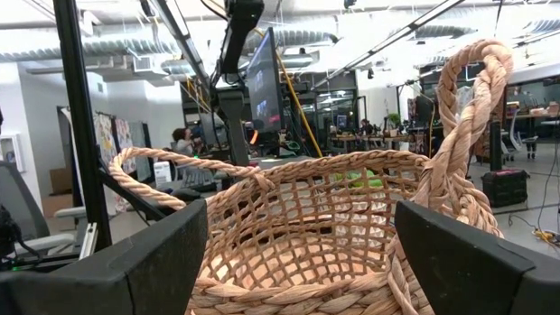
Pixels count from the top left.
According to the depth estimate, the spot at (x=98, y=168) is 2.2 ft from the camera.
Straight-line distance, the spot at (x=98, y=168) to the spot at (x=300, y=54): 17.5 ft.
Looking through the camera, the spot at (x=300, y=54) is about 18.3 ft away.
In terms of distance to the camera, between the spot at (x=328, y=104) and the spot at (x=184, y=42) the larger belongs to the spot at (x=328, y=104).
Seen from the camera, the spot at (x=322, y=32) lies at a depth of 16.0 ft.
